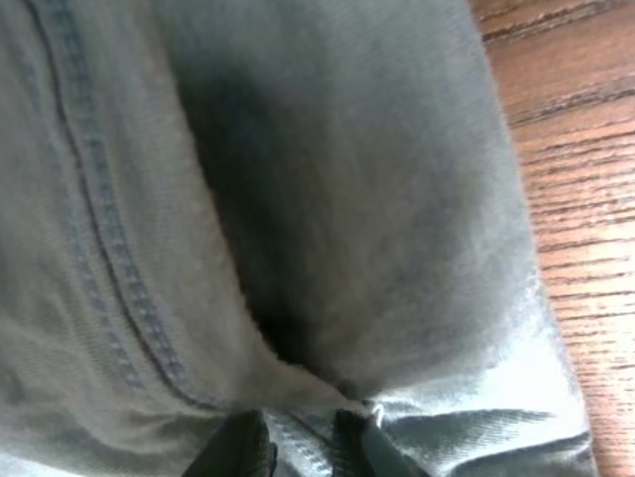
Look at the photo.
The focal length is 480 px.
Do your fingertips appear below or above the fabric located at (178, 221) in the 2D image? below
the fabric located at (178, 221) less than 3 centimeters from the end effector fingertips no
